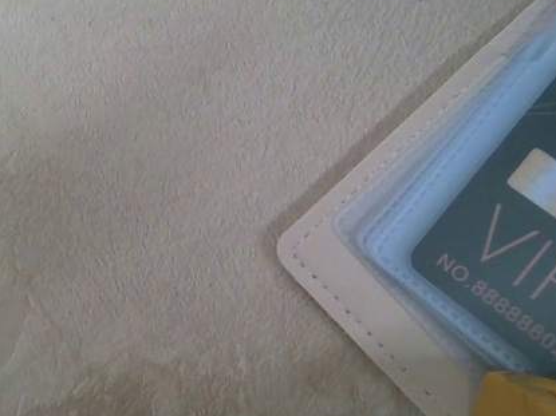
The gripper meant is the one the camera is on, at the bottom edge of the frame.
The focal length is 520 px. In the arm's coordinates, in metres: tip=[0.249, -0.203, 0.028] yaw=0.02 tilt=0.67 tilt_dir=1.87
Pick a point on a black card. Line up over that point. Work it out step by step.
Black card: pixel (535, 248)
Where the gripper would land: (225, 388)
Error right in the picture ~ 0.058 m
Error up in the picture ~ 0.027 m
Picture right, in the arm's axes = (cos(yaw), sin(yaw)) = (cos(0.02), sin(0.02)) = (1.000, 0.020)
Picture up, in the arm's axes = (-sin(yaw), cos(yaw)) = (-0.020, 1.000)
Move = error right * picture right + error up * picture up = 0.058 * (1.000, 0.020) + 0.027 * (-0.020, 1.000) = (0.057, 0.028) m
New position = tip + move = (0.249, -0.203) + (0.057, 0.028) = (0.306, -0.175) m
Length of the move = sqrt(0.057**2 + 0.028**2) = 0.064 m
Lined up before moving (within 0.02 m)? 0.064 >= 0.02, so no
